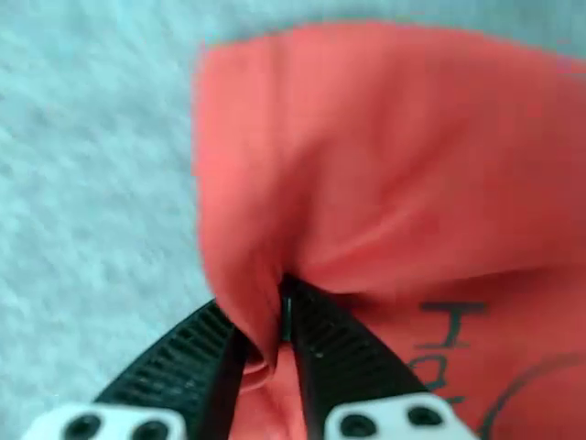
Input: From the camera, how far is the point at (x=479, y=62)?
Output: Its depth is about 3.6 inches.
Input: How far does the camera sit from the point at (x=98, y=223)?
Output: It's 4.4 inches away.
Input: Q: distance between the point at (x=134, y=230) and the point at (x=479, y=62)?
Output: Close to 3.7 inches.
